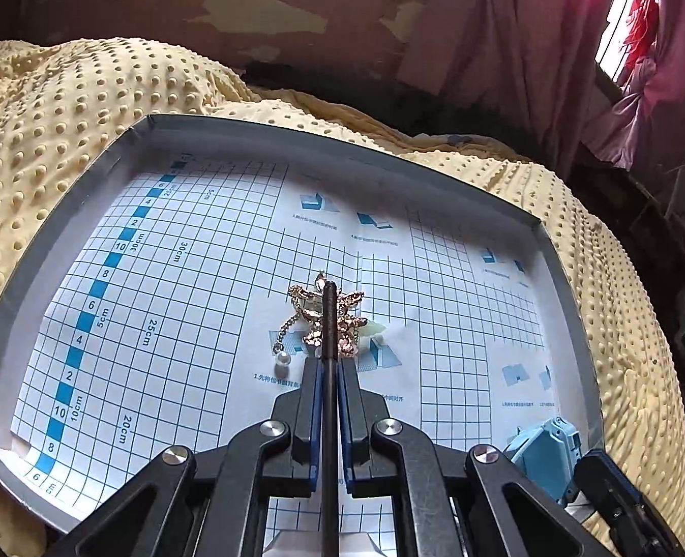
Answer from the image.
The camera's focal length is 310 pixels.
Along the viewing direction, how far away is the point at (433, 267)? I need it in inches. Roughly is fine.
8
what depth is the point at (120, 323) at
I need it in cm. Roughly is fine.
13
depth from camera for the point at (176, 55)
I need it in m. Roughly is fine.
0.26
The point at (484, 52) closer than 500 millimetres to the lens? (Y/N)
N.
